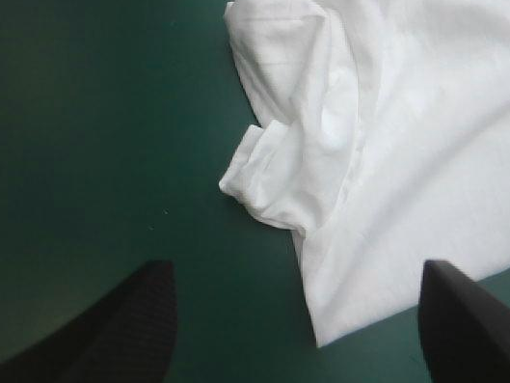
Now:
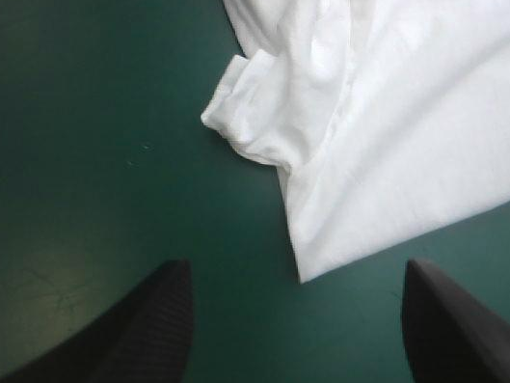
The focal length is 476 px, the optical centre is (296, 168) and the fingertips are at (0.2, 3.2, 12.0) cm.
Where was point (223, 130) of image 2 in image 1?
[239, 196]
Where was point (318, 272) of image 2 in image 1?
[334, 336]
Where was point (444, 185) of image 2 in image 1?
[456, 247]
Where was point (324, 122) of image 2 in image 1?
[336, 186]
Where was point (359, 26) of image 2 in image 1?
[366, 96]
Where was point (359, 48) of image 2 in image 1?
[366, 117]
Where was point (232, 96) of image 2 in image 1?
[249, 164]
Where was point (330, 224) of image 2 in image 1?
[345, 287]
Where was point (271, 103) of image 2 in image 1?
[285, 170]
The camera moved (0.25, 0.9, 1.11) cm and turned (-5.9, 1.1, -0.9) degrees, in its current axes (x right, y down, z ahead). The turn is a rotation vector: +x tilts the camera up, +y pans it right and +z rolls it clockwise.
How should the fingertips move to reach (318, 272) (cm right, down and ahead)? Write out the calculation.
In image 1: (334, 336)
Lens distortion: small, but there's too little parallax to triangulate reliably
Depth by eye ≈ 28.4 cm
Right of the camera = (x − centre x) × depth / focal length = (318 − 296) × 28.4 / 476 = 1.3 cm
Down from the camera = (y − centre y) × depth / focal length = (272 − 168) × 28.4 / 476 = 6.2 cm
Offset = (right, down, depth) − fingertips = (1.3, 6.2, 28.4) − (0.2, 3.2, 12.0) = (1.1, 3.0, 16.4) cm
If I closed now, would that point be between the fingertips? no
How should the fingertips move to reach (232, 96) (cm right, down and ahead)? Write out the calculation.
In image 1: (249, 164)
Lens distortion: small
Without the rotation = (249, 164) rotated by (5.9, -1.1, 0.9) degrees = (240, 114)
Shift in y = 114 − 96 = 18 px
Pixels from centre = 114 − 168 = -54 px
Depth = (focal length × move down − pixels from centre × move ahead) / shift = (476 × 0.9 − (-54) × 1.11) / 18 = (428.4 − (-59.94)) / 18 = 488.34 / 18 = 27.1 cm
Right of the camera = (x − centre x) × depth / focal length = (232 − 296) × 27.1 / 476 = -3.6 cm
Down from the camera = (y − centre y) × depth / focal length = (96 − 168) × 27.1 / 476 = -4.1 cm
Offset = (right, down, depth) − fingertips = (-3.6, -4.1, 27.1) − (0.2, 3.2, 12.0) = (-3.8, -7.3, 15.1) cm
If I closed now, would that point be between the fingertips? no
